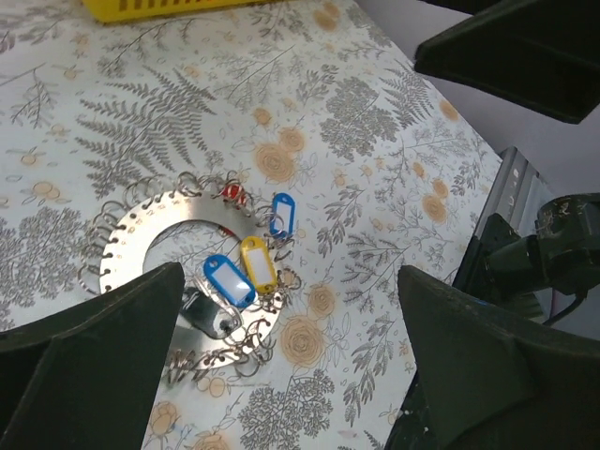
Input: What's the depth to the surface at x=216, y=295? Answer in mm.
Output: 282
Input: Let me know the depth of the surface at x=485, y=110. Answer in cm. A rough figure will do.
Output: 61
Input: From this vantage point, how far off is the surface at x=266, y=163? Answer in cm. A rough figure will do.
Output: 36
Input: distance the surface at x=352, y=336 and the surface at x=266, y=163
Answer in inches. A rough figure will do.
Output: 7
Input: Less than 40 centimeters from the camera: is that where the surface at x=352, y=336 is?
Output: Yes
